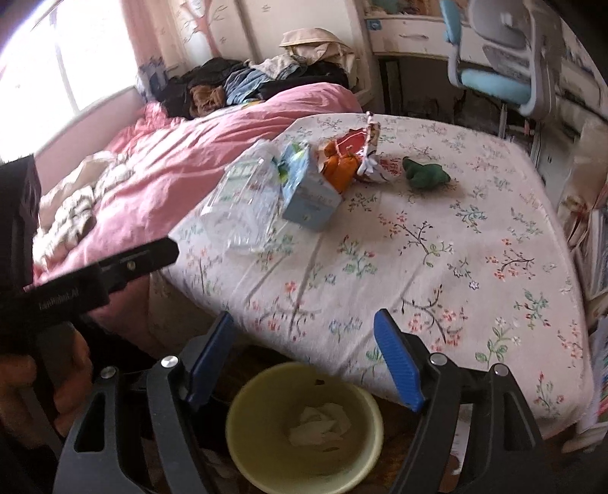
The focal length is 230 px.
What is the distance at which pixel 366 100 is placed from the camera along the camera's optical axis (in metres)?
0.83

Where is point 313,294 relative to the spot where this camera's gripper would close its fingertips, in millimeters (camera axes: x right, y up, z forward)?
(7, 6, 52)

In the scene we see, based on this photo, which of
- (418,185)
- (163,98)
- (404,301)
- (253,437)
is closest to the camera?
(404,301)

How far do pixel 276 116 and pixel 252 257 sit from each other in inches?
16.30

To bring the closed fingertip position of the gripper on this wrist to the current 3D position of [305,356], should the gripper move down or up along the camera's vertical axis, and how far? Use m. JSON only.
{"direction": "down", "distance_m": 0.037}

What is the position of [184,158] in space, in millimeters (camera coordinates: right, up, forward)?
(-225, 183, 375)

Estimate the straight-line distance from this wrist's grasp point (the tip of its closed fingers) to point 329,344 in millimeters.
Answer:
37

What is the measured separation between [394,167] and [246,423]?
0.44 metres

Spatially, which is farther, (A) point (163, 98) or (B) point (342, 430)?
(A) point (163, 98)

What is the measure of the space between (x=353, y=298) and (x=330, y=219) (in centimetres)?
9.9

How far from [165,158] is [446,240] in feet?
1.91

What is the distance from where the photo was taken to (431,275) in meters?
0.17

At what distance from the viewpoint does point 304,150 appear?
0.805 feet

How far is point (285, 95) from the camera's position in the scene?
22.95 inches

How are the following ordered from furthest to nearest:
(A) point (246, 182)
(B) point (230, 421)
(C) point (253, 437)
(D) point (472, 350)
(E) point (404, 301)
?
(C) point (253, 437) → (B) point (230, 421) → (A) point (246, 182) → (E) point (404, 301) → (D) point (472, 350)

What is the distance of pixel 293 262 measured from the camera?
0.21 meters

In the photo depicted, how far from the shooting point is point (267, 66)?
0.75 m

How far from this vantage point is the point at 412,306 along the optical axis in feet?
0.51

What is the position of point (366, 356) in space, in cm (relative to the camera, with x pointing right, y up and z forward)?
(4.1, -6.6, 13.9)

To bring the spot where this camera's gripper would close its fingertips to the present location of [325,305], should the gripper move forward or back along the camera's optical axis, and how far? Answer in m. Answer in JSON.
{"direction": "forward", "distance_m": 0.043}

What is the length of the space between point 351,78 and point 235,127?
69.6cm

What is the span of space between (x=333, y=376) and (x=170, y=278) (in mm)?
222

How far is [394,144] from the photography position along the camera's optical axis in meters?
0.34

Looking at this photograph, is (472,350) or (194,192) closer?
(472,350)

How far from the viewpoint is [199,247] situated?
251 millimetres

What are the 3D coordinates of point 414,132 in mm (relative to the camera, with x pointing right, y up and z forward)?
(206, 229, 358)

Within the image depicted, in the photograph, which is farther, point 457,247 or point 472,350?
point 457,247
